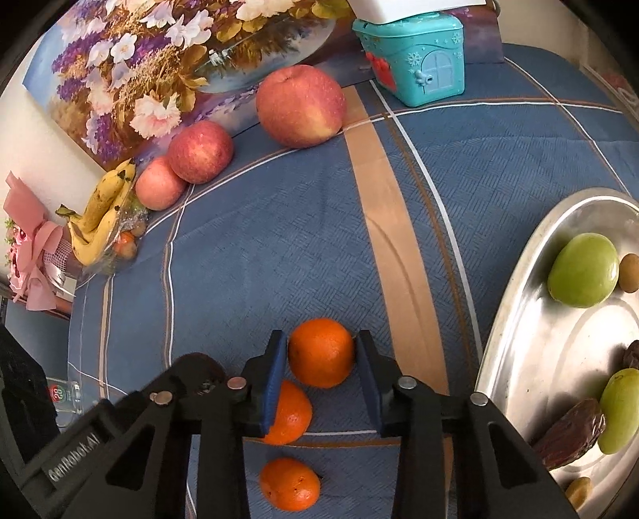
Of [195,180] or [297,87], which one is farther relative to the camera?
[195,180]

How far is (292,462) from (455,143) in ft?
0.741

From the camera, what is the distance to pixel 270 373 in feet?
0.265

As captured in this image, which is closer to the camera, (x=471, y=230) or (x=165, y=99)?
(x=471, y=230)

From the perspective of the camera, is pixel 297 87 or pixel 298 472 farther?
pixel 297 87

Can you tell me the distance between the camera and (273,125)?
163 mm

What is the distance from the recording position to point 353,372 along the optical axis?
12.2 centimetres

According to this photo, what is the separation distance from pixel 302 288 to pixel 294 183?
0.084 metres

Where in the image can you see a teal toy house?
(413,52)

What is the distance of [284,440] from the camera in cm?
10.5

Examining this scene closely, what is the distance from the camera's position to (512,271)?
10.0 centimetres

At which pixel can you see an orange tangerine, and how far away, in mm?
(321, 351), 106 mm

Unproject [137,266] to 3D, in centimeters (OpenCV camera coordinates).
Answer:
(-23.7, -1.1, 25.7)

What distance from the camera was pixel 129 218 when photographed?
9.47 inches

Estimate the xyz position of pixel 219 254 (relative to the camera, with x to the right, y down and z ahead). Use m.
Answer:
(-0.080, -0.016, 0.187)

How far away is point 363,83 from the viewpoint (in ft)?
0.658

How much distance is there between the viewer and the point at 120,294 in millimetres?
262

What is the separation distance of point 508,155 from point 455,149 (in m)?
0.040

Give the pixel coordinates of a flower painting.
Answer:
[159, 60]

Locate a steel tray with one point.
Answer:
[559, 347]
